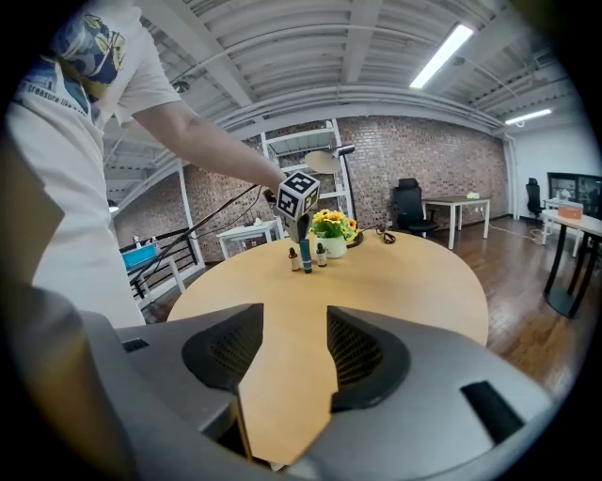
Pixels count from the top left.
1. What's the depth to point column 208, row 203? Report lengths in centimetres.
Somewhere near 264cm.
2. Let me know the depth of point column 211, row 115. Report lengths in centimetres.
About 189cm.
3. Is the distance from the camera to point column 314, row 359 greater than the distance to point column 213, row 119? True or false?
false
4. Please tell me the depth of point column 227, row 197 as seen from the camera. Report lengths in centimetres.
Close to 258cm.
